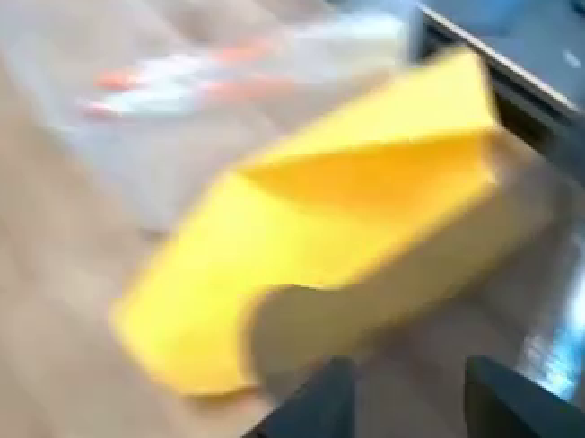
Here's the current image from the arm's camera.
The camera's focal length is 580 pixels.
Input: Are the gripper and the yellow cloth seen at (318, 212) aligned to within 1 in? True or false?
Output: false
